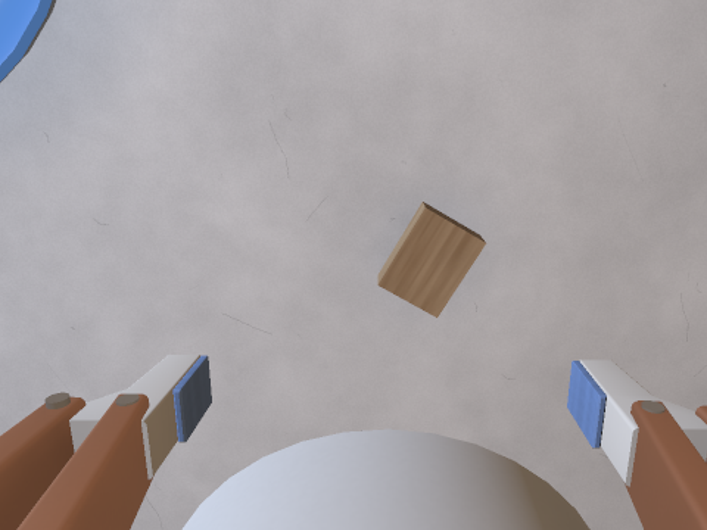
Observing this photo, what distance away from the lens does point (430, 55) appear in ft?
0.645

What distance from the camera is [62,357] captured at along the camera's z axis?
24.1cm

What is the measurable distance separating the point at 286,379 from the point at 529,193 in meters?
0.133

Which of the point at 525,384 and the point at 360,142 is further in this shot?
the point at 525,384

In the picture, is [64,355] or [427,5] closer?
[427,5]

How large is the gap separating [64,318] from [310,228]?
4.54 inches

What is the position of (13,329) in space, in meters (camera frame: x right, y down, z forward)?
(-0.147, 0.028, 0.239)

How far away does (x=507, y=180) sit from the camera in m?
0.208

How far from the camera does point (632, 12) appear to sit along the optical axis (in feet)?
0.616

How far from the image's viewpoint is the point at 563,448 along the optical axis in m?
0.241

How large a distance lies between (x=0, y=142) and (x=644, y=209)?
259mm

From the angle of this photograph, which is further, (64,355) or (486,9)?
(64,355)

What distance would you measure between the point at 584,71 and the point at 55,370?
0.256 meters

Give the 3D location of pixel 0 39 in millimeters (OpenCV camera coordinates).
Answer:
(-120, -78, 188)

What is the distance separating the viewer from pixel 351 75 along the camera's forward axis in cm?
20.0

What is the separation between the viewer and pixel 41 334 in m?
0.239

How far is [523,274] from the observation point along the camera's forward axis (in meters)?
0.219

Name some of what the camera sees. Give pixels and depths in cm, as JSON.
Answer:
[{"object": "block", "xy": [430, 259], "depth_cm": 20.4}]
